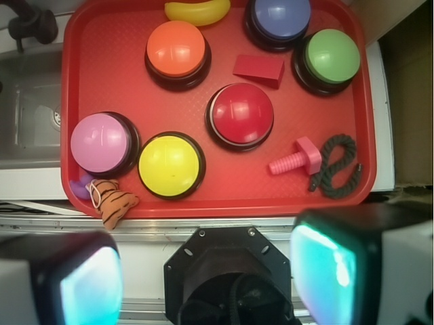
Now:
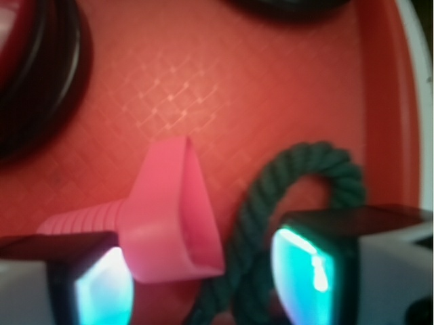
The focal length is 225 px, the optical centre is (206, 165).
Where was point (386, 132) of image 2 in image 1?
[362, 128]
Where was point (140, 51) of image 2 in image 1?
[284, 112]
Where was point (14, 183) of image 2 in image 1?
[254, 155]
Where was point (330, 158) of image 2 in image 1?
[344, 138]
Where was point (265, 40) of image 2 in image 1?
[321, 103]
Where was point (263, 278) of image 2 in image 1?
[329, 173]
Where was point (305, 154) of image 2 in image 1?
[337, 138]
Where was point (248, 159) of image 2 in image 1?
[319, 141]
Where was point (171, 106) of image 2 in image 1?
[296, 128]
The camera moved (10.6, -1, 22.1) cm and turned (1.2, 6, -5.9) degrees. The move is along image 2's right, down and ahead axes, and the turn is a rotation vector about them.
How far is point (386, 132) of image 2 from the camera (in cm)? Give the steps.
Same point in image 1: (362, 128)
Lens distortion: too large to triangulate
Estimated depth ≈ 9.0 cm
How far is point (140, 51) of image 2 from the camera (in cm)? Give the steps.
Same point in image 1: (284, 112)
Lens distortion: small
Corrected for the turn = (284, 112) rotated by (-1.2, -6, 5.9) degrees = (263, 125)
Parallax in x = 263 − 140 = 123 px
Pixels from centre = 263 − 206 = 57 px
Depth = (focal length × move right − pixels from centre × move ahead) ÷ parallax = (225 × 10.6 − 57 × 22.1) ÷ 123 = (2385 − 1259.7) ÷ 123 = 1125.3 ÷ 123 = 9.1 cm
